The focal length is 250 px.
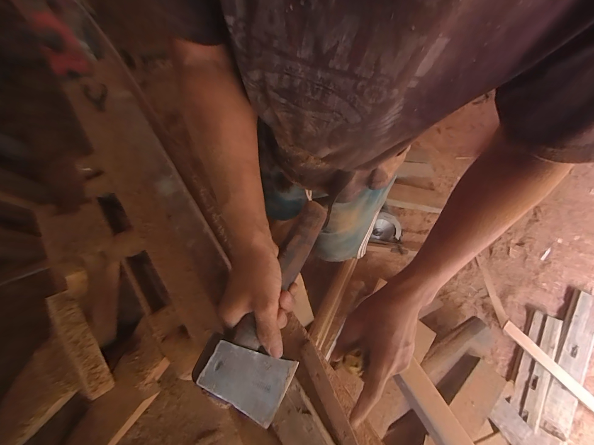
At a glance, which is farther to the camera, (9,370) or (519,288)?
(519,288)

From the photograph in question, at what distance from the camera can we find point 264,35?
0.687 ft

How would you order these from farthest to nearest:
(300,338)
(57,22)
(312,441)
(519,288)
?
1. (519,288)
2. (57,22)
3. (300,338)
4. (312,441)

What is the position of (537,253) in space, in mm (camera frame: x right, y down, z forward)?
(1191, 155, 1258)

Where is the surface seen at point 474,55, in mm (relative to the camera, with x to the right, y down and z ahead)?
(131, -124, 189)

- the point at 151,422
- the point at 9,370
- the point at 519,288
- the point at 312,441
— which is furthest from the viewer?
the point at 519,288

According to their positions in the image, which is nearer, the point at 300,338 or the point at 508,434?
the point at 300,338

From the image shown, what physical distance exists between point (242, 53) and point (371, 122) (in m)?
0.140

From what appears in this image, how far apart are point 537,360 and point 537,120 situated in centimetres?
125.3

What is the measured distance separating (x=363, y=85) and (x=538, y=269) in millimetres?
1536

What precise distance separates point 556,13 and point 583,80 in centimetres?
7.0

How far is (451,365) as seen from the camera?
3.014ft

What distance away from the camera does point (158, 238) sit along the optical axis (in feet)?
1.617

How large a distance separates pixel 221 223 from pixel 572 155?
493 mm

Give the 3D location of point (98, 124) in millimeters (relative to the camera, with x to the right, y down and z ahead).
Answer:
(-473, -234, 607)

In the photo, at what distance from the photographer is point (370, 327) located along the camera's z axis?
326 millimetres

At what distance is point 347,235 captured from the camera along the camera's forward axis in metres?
0.711

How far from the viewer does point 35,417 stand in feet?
1.666

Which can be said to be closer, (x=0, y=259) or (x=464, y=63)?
(x=464, y=63)

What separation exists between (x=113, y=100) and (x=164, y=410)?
36.85 inches

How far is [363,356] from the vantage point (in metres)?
0.317

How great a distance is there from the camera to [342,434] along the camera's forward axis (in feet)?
1.148

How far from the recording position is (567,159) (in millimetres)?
240
